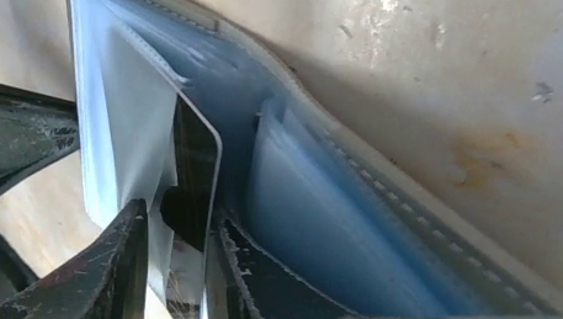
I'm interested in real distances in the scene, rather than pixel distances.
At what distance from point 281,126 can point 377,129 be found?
2.1 centimetres

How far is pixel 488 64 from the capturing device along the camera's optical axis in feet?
0.295

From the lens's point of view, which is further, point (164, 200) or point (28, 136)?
point (28, 136)

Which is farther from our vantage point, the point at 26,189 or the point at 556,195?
the point at 26,189

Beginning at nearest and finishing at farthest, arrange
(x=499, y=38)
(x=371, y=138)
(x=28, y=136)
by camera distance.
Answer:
1. (x=499, y=38)
2. (x=371, y=138)
3. (x=28, y=136)

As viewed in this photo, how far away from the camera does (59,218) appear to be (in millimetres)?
255

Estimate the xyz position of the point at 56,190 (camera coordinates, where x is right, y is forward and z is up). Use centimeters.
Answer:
(-10.8, 24.3, -1.5)

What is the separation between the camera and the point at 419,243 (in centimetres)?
10.4

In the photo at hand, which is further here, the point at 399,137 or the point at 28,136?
the point at 28,136

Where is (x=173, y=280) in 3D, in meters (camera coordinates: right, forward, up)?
(-0.032, 0.156, -0.036)

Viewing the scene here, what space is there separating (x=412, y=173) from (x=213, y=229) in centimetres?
4.5

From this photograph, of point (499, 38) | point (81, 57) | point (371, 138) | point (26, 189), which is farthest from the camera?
point (26, 189)

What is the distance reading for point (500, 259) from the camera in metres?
0.102

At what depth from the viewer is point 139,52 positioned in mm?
131

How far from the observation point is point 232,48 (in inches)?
4.75

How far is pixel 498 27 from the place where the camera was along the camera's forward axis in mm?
87

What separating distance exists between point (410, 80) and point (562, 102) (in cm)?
2.4

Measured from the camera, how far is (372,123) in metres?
0.109

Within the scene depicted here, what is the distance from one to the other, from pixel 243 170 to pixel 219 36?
32 mm

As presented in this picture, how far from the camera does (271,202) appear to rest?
125 mm

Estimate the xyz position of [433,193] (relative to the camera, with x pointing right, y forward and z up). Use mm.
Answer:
(28, 107, -6)

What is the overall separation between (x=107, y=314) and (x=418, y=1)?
0.070 meters

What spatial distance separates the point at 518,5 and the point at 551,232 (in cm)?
3.8
